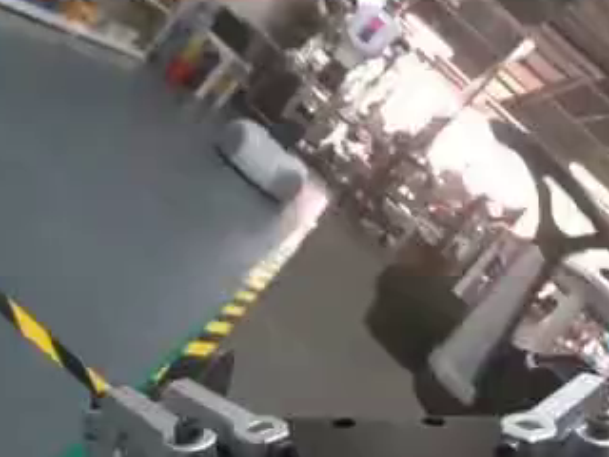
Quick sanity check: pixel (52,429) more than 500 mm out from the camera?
yes
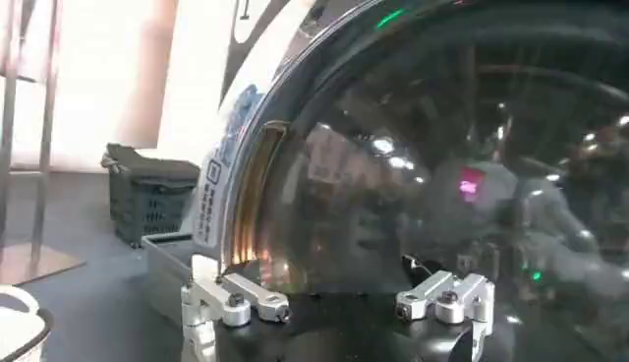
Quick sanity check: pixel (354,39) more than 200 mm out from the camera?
yes
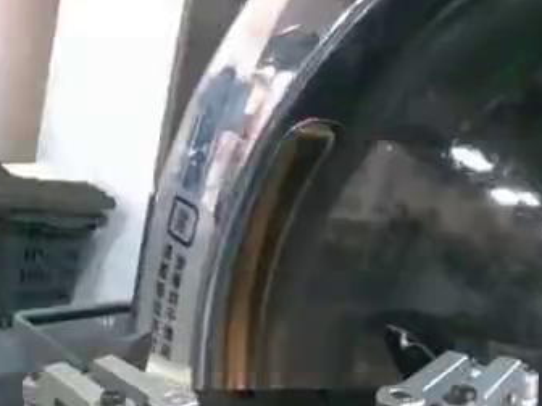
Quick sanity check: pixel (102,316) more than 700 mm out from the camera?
yes
